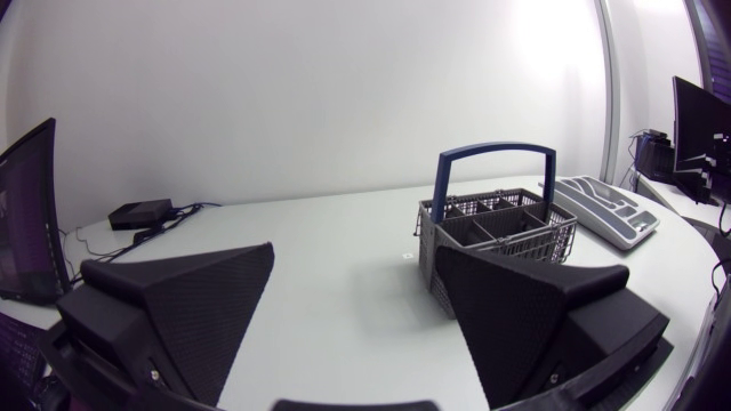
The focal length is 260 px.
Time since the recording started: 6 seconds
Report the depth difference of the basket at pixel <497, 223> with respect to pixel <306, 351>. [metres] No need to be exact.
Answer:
0.08 m
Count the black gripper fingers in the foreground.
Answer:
There are two gripper fingers.
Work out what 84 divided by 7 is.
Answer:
It is 12
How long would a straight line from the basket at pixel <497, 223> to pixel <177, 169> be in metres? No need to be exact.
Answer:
0.90 m
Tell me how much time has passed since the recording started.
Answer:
6 seconds
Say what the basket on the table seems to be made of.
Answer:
It seems to be made of plastic.
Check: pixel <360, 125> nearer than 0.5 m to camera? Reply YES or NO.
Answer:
NO
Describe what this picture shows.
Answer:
A white table holds a grey basket with a blue handle, a grey divided tray and a small black box with cables, with dark screens at the sides and black gripper fingers in the foreground.
